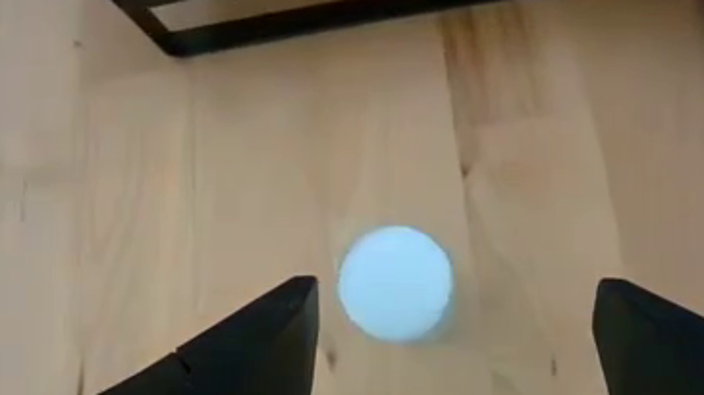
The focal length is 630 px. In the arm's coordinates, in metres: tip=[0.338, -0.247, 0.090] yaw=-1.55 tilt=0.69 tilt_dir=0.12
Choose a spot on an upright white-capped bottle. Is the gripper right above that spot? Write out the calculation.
Upright white-capped bottle: pixel (396, 280)
Going straight down, the gripper lands at: (460, 362)
Error right in the image ~ -0.014 m
Error up in the image ~ 0.012 m
Image right, in the arm's axes = (cos(yaw), sin(yaw)) = (cos(-1.55), sin(-1.55)) = (0.021, -1.000)
Image up, in the arm's axes = (-sin(yaw), cos(yaw)) = (1.000, 0.021)
Move = error right * image right + error up * image up = -0.014 * (0.021, -1.000) + 0.012 * (1.000, 0.021) = (0.012, 0.014) m
Goal = tip + move = (0.338, -0.247) + (0.012, 0.014) = (0.350, -0.233) m
Length of the move = sqrt(0.012**2 + 0.014**2) = 0.018 m
Lined up (within 0.02 m)? 0.018 < 0.02, so yes
